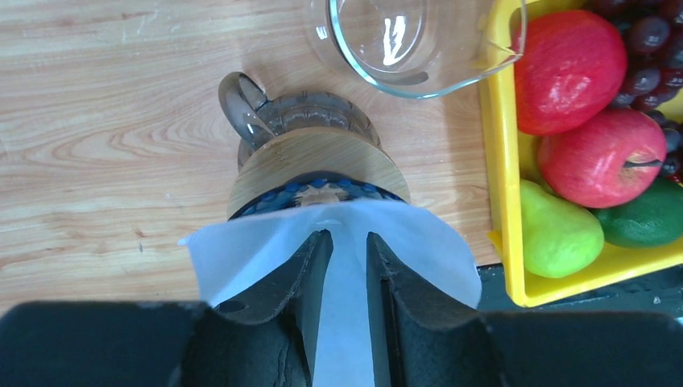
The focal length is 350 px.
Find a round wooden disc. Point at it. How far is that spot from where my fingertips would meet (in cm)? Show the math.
Where the fingertips would meet: pixel (344, 237), depth ≈ 14.9 cm
Round wooden disc: pixel (312, 149), depth ≈ 17.2 cm
Ahead = object depth - fingertip depth = 17.2 - 14.9 = 2.3 cm
Right of the fingertips ≈ -1.6 cm
Down from the fingertips ≈ -4.1 cm
Distance = √(ahead² + right² + down²) = √(2.3² + (-1.6)² + (-4.1)²) = 5.0 cm
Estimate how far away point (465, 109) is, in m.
0.282
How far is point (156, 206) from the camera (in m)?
0.288
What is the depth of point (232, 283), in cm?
11.7
